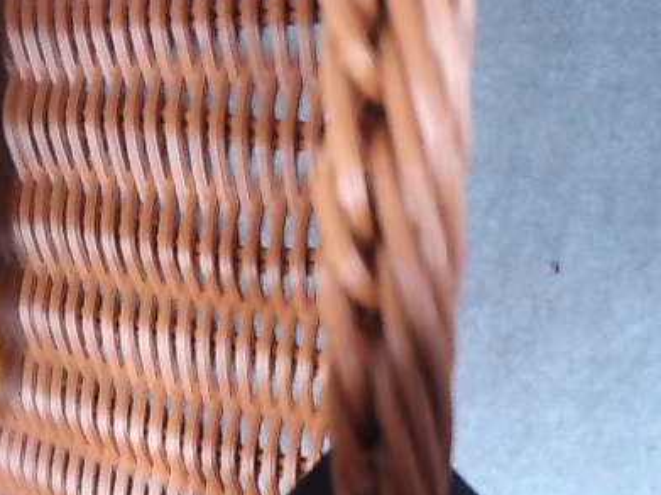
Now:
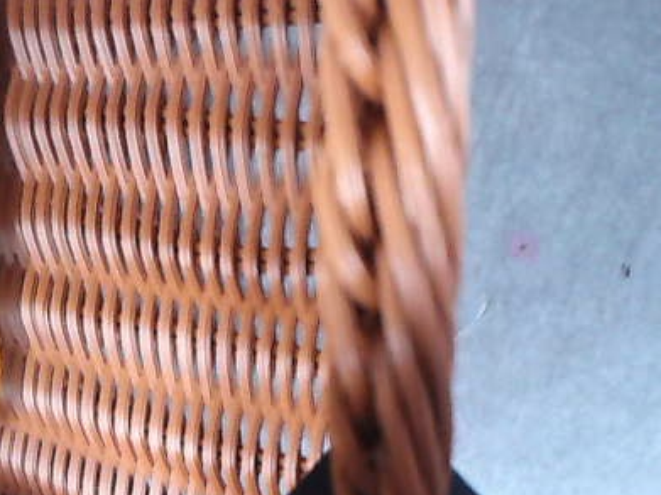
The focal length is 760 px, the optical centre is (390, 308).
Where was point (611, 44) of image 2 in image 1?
[512, 50]
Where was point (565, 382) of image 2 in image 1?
[510, 382]
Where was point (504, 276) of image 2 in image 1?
hidden
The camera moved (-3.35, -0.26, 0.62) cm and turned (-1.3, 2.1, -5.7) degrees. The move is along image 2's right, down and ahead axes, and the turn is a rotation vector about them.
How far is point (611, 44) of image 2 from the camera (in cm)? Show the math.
Same point in image 1: (512, 50)
Lens distortion: small
Without the rotation = (512, 50) rotated by (1.3, -2.1, 5.7) degrees = (510, 44)
Shift in x = 510 - 611 = -101 px
Pixels from centre = 510 - 390 = 120 px
Depth = (focal length · move right - pixels from centre · move ahead) / shift = (760 · (-3.35) - 120 · 0.62) / (-101) = (-2546 - 74.4) / (-101) = -2620.4 / (-101) = 25.9 cm
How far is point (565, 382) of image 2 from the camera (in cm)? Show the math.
Same point in image 1: (510, 382)
Lens distortion: small
Without the rotation = (510, 382) rotated by (1.3, -2.1, 5.7) degrees = (474, 374)
Shift in x = 474 - 565 = -91 px
Pixels from centre = 474 - 390 = 84 px
Depth = (focal length · move right - pixels from centre · move ahead) / shift = (760 · (-3.35) - 84 · 0.62) / (-91) = (-2546 - 52.08) / (-91) = -2598.08 / (-91) = 28.6 cm
